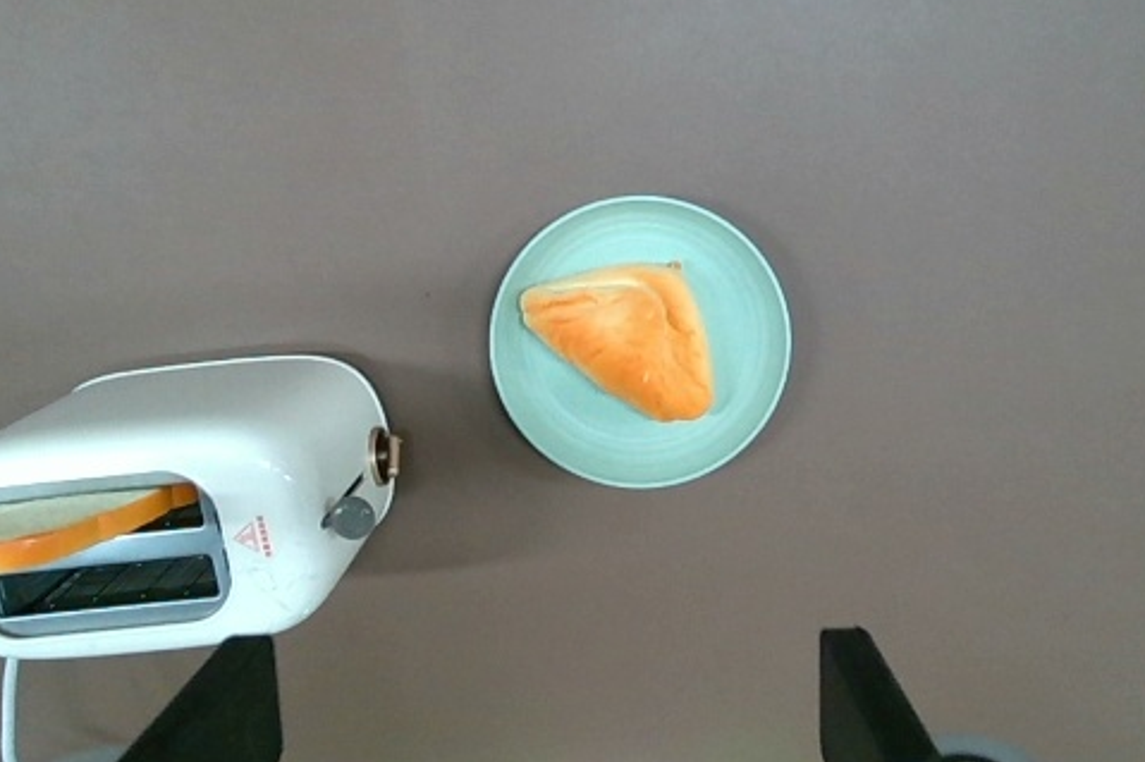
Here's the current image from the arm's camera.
Would the triangular pastry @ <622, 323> take up more room on the table than the green plate @ <565, 414>? no
Suppose you set the green plate @ <565, 414> and the triangular pastry one over the other. Which one could fully conceal the other beneath it, the green plate @ <565, 414> or the triangular pastry? the green plate
If the gripper drifted off the triangular pastry and ended up over the toaster, which way did it drift, left or right? left
If you extend the line from the toaster through the triangular pastry beyond the triangular pastry, does it keep heading left or right horizontally? right
